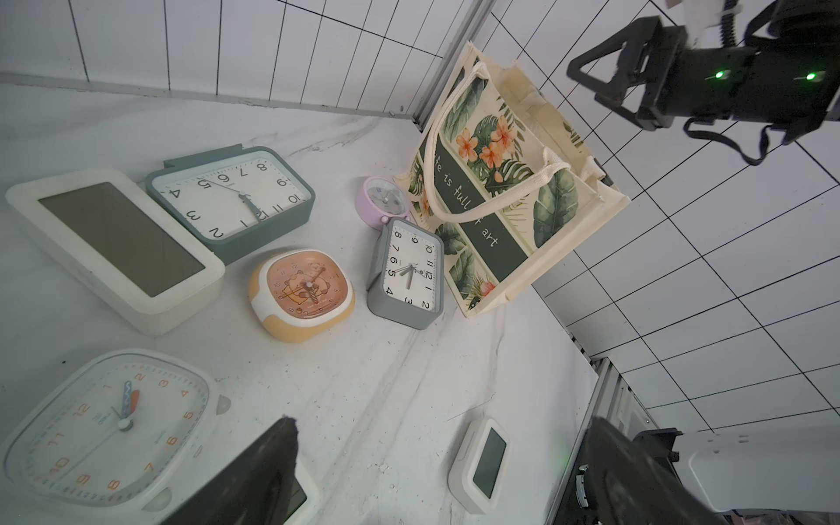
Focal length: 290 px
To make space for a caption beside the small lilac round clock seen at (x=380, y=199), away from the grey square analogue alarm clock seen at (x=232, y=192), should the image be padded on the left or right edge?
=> right
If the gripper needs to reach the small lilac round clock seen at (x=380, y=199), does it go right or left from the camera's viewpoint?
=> left
